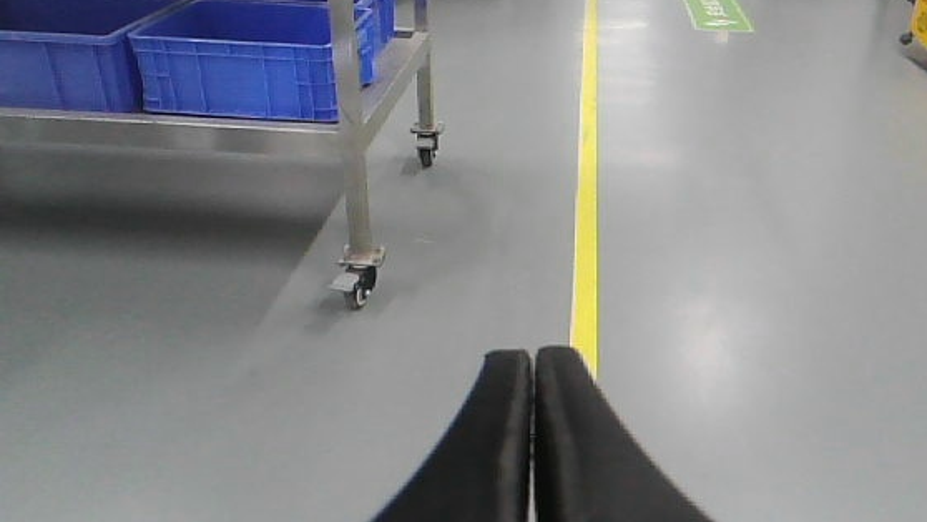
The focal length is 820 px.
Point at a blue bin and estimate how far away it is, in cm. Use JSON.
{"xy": [240, 59], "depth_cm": 165.3}
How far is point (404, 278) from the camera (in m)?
1.90
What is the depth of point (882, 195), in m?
2.34
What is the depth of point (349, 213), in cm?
172.8
